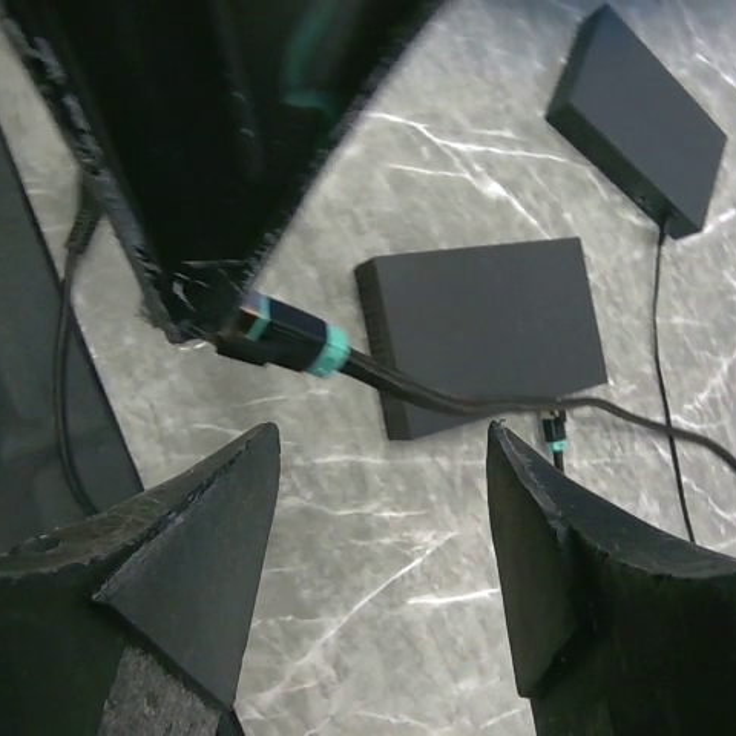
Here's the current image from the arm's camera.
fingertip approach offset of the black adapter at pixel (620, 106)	34.0 cm
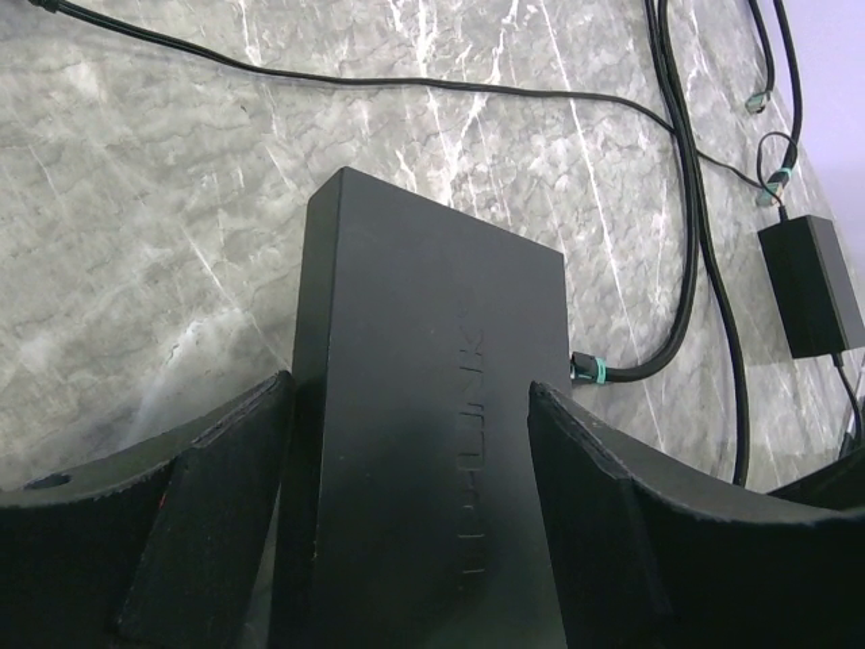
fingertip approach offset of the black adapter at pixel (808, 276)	20.0 cm
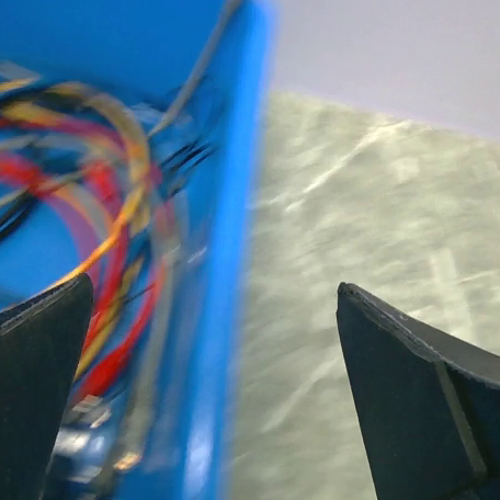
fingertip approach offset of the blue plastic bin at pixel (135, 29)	26.2 cm
